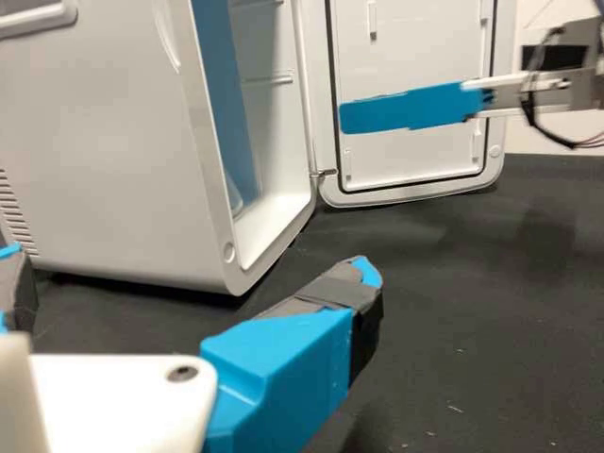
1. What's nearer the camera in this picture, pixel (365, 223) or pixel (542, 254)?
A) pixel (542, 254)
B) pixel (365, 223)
A) pixel (542, 254)
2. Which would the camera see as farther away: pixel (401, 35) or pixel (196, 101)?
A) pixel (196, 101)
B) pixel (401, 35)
B) pixel (401, 35)
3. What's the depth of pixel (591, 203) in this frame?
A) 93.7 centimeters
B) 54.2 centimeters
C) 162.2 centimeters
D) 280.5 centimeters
B) 54.2 centimeters
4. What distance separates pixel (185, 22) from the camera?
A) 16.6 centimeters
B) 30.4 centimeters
B) 30.4 centimeters
